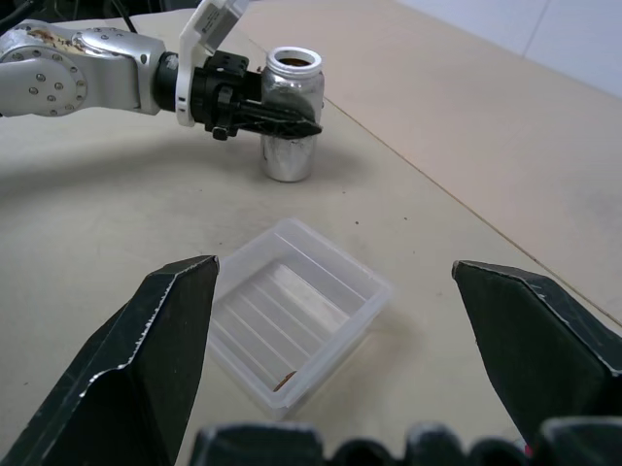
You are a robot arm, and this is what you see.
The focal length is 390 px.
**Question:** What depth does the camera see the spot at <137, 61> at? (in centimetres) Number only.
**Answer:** 30.3

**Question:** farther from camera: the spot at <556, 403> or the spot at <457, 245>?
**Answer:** spot at <457, 245>

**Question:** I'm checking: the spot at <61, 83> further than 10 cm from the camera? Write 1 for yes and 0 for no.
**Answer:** 1

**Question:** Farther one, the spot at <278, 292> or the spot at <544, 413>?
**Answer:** spot at <278, 292>

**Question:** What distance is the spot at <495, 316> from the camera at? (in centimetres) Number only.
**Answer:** 8.4

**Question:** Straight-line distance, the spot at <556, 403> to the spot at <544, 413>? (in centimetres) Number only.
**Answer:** 0.4

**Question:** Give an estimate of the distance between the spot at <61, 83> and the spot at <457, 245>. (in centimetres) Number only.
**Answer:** 34.1

